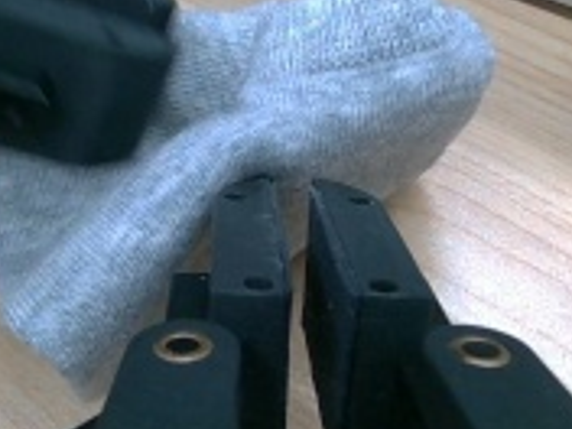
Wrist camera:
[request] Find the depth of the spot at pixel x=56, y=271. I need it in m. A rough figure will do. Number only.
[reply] 0.09
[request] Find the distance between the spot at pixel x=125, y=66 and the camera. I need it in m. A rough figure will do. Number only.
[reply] 0.09
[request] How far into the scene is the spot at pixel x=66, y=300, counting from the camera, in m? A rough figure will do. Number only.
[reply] 0.09
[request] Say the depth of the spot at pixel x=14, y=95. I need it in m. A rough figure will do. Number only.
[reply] 0.10
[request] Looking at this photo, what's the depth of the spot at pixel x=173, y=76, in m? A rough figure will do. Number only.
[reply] 0.10
